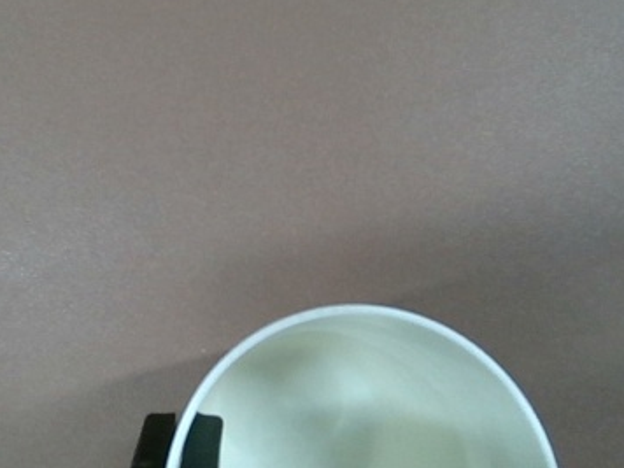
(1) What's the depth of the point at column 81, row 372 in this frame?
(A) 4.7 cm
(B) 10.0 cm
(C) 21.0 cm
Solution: C
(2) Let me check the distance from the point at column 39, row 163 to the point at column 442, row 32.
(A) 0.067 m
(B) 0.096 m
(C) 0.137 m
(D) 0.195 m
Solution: C
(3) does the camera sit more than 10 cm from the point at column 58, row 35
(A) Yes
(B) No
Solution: A
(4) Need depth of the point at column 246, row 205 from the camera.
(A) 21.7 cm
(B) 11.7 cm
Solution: A
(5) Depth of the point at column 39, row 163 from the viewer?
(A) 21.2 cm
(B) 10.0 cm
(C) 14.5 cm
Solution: A
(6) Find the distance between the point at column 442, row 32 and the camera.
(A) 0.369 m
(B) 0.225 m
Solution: B
